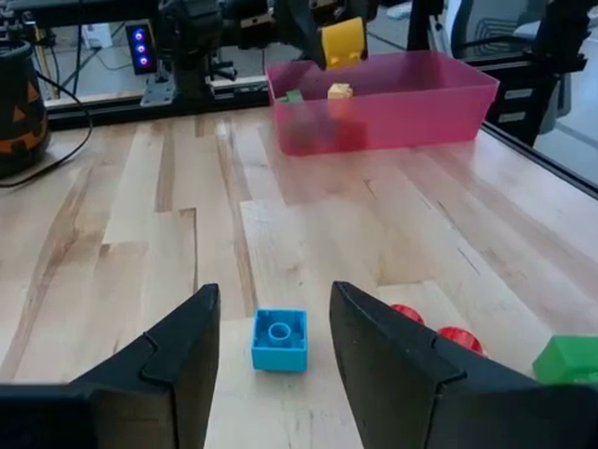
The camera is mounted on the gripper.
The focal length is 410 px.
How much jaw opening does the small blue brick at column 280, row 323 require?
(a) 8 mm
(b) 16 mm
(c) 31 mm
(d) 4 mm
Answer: c
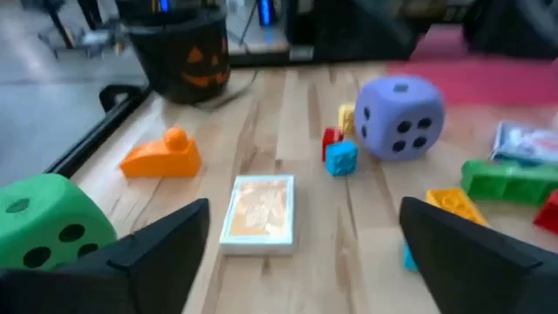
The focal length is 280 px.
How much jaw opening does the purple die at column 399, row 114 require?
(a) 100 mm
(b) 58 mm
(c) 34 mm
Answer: a
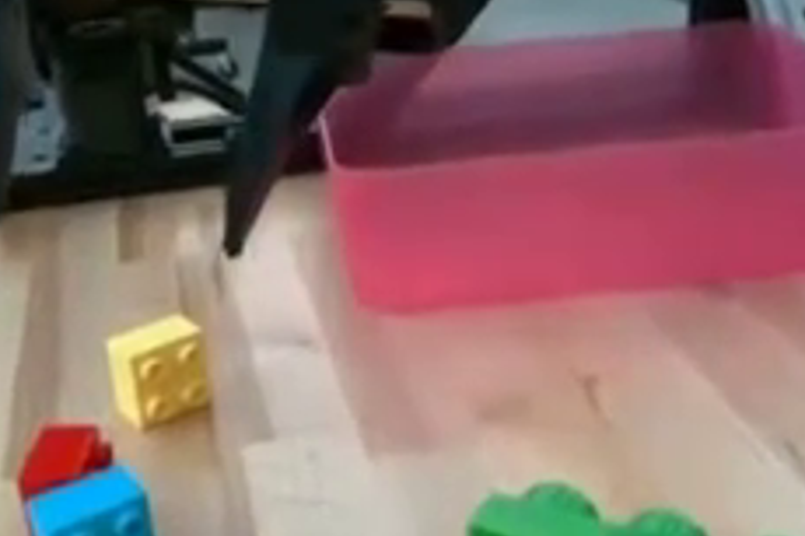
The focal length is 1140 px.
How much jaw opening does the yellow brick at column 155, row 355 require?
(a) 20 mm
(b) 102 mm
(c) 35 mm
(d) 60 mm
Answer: c
